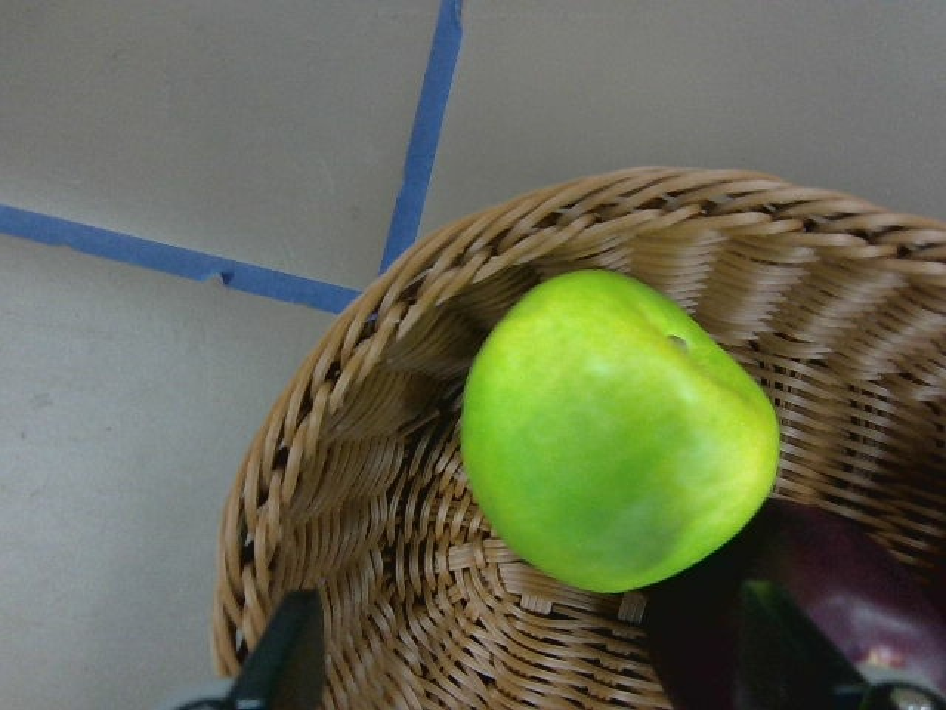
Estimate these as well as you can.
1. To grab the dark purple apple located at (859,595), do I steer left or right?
Right.
